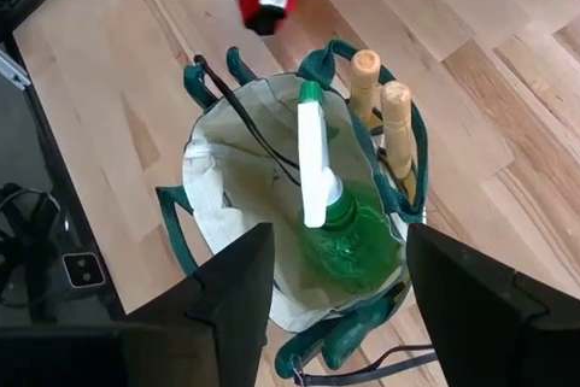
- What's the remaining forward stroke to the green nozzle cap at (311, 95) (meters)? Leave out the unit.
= 0.149
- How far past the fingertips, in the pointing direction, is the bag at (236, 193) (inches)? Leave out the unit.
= 7.6
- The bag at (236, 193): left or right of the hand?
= left
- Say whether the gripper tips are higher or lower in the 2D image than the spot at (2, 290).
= higher
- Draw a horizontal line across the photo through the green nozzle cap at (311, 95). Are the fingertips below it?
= yes
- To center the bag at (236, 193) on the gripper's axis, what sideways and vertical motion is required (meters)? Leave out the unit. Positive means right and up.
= -0.070, -0.073
